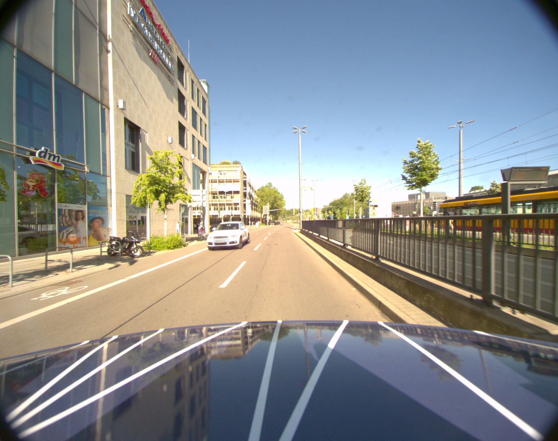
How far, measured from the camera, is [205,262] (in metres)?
8.59

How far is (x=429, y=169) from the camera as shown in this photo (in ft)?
40.6

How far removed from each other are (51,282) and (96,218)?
7.39 m

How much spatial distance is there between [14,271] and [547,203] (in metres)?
30.6

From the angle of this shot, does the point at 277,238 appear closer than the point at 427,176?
No

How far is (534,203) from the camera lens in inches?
594

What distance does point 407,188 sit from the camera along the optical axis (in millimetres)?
13273

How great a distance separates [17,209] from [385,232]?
1420 centimetres

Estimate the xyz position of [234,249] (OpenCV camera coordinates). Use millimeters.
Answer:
(-2752, 1772, 12047)

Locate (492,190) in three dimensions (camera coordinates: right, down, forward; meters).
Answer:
(24.48, -3.46, 22.47)

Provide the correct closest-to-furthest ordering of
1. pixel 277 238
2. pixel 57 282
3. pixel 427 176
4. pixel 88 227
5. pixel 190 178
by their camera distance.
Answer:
pixel 57 282
pixel 88 227
pixel 427 176
pixel 277 238
pixel 190 178

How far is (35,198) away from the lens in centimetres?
1220

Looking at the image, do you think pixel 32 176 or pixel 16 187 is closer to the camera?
pixel 16 187

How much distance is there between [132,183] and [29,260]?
7.35 m

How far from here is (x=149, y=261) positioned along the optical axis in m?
9.53

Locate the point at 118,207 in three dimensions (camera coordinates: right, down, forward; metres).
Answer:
(-10.86, -0.85, 13.33)

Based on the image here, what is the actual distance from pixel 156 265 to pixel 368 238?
8.24 m

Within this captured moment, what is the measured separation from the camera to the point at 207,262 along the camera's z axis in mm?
8493

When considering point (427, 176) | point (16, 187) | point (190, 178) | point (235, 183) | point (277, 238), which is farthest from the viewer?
point (235, 183)

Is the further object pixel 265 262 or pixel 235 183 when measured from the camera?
pixel 235 183

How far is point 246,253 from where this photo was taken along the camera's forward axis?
1040 cm

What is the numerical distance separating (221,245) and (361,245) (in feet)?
24.4

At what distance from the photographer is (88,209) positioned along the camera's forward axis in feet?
37.9
